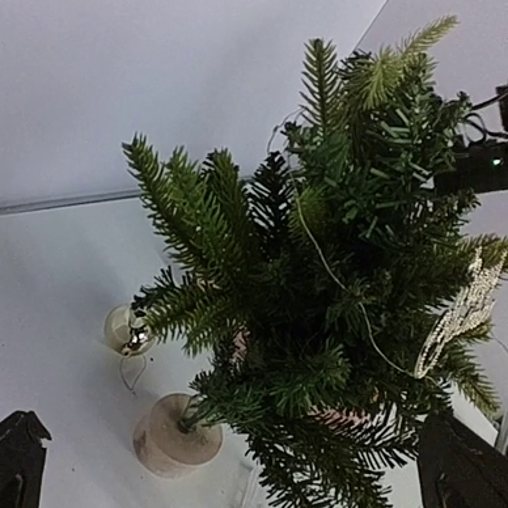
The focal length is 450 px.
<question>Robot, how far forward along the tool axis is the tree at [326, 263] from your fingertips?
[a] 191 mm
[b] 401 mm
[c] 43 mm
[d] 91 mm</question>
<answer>[d]</answer>
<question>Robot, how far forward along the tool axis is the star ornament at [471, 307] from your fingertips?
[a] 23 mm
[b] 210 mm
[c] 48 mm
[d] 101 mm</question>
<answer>[d]</answer>
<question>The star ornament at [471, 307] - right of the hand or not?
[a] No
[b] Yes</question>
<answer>[b]</answer>
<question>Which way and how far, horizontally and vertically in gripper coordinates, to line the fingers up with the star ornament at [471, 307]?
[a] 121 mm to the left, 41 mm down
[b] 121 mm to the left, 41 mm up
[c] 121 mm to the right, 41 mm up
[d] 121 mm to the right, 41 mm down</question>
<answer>[d]</answer>
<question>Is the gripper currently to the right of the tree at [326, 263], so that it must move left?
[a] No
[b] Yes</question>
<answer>[a]</answer>
